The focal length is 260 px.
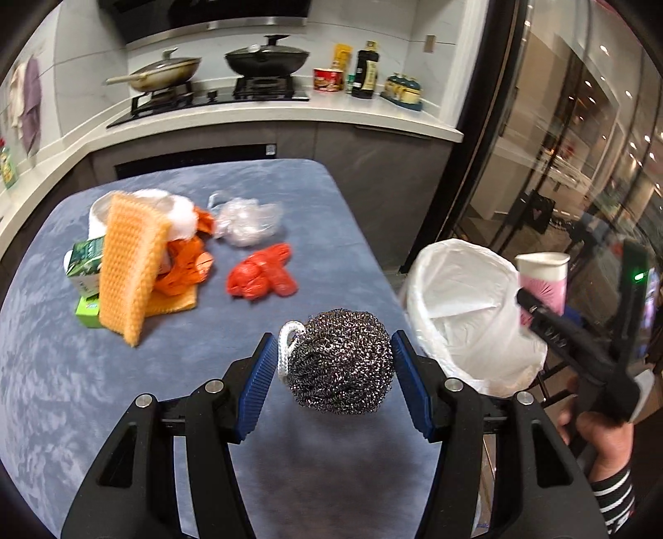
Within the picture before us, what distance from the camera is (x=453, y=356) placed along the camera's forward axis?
0.468m

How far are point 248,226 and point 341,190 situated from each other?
64.1 centimetres

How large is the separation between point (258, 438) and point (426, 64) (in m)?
1.320

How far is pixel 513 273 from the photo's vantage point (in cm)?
35.6

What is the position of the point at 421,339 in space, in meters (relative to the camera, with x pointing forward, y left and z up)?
(0.265, -0.099, -0.078)

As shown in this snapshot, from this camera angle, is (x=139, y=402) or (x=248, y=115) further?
(x=248, y=115)

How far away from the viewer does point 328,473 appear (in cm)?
15.9

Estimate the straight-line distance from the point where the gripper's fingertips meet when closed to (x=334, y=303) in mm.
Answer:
148

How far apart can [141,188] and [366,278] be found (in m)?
0.456

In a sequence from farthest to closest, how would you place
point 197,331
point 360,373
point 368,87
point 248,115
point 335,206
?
point 368,87
point 248,115
point 335,206
point 197,331
point 360,373

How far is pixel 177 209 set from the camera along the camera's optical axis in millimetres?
210

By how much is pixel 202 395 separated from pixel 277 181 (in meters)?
0.424

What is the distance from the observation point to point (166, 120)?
533 mm

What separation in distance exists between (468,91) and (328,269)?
887mm

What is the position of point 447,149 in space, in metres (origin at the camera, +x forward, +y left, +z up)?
(0.802, -0.426, 0.441)

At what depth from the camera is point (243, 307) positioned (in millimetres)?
255

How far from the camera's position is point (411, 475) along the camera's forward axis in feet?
0.530

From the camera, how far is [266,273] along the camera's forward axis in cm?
24.8

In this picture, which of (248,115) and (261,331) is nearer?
(261,331)

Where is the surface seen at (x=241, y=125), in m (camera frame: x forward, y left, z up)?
(0.627, 0.265, 0.418)

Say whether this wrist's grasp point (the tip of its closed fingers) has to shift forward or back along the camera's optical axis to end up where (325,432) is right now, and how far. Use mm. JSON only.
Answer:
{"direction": "forward", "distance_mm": 54}

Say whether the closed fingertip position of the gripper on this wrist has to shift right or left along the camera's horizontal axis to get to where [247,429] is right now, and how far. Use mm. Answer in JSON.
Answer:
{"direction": "left", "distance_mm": 26}

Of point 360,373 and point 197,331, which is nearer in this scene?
point 360,373

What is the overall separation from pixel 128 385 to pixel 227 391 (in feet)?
0.669

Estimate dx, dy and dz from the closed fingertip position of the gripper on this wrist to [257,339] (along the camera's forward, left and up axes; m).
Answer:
(0.104, 0.072, -0.034)

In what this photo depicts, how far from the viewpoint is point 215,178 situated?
422mm

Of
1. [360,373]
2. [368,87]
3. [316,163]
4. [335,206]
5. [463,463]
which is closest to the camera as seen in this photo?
[463,463]
